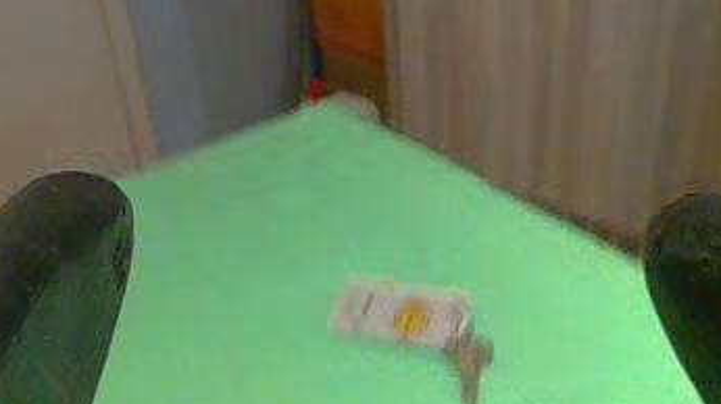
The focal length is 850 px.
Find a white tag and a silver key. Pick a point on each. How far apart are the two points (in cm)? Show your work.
White tag: pixel (394, 313), depth ≈ 50.8 cm
Silver key: pixel (467, 355), depth ≈ 47.4 cm
Offset across the image ≈ 4.2 cm
Depth offset = 50.8 - 47.4 = 3.4 cm
Total distance = √(offset across the image² + depth offset²) = √(4.2² + 3.4²) = 5.4 cm
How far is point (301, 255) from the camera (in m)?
0.569
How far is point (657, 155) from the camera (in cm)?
96.3
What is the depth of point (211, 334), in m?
0.509
